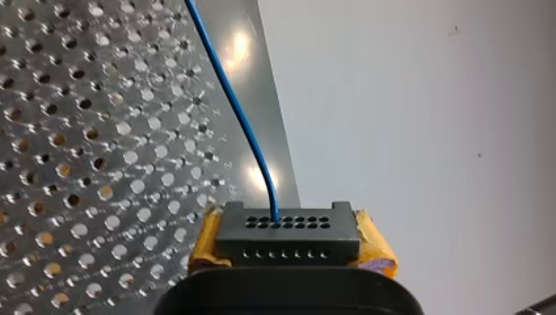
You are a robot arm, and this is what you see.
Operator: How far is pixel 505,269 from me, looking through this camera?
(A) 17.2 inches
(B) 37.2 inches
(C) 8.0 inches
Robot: (A)
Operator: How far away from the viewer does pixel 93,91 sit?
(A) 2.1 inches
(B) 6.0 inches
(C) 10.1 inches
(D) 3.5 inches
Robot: (C)
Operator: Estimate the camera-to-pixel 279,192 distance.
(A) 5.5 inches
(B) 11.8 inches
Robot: (B)
